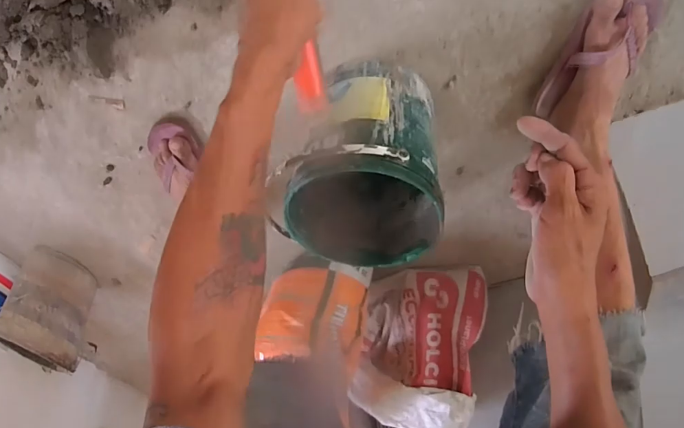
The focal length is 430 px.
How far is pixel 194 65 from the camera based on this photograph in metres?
0.547

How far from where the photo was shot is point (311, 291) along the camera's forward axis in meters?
0.798

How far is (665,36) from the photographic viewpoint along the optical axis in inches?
16.18

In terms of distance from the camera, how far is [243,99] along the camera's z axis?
276 mm

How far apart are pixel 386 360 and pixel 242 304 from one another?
1.875 feet

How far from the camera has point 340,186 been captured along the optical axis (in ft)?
1.833

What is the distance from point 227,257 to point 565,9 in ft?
1.549

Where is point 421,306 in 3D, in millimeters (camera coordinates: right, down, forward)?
(166, 193, 858)

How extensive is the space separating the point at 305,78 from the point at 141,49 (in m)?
0.331

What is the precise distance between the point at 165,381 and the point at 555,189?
275mm

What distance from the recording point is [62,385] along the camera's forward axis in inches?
77.26

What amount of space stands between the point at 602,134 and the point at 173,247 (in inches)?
18.86

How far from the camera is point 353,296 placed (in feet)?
2.516

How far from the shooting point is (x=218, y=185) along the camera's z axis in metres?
0.266

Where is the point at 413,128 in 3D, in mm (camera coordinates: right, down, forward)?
(77, -90, 441)

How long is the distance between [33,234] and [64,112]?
724 mm

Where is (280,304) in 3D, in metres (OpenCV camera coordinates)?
(-0.119, 0.177, 0.807)

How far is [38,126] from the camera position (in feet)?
2.176
